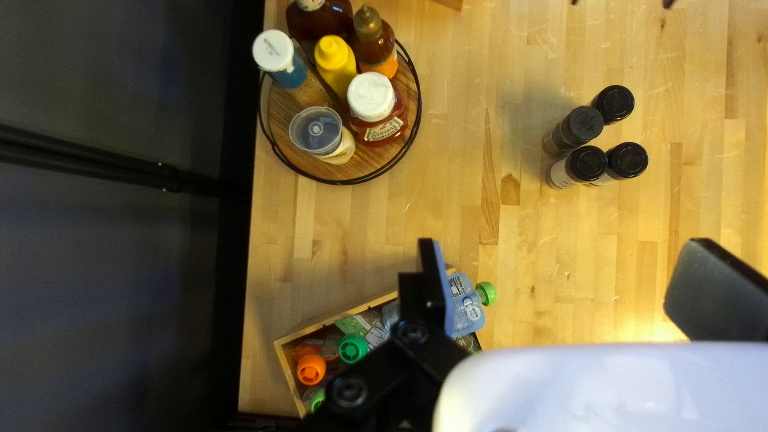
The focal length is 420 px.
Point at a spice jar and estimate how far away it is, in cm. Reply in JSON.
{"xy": [580, 167], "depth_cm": 51.7}
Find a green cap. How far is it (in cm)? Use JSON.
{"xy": [353, 345], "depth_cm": 48.3}
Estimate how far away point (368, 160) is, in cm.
62.4
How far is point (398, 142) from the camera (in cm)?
62.0
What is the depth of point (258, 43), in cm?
42.0
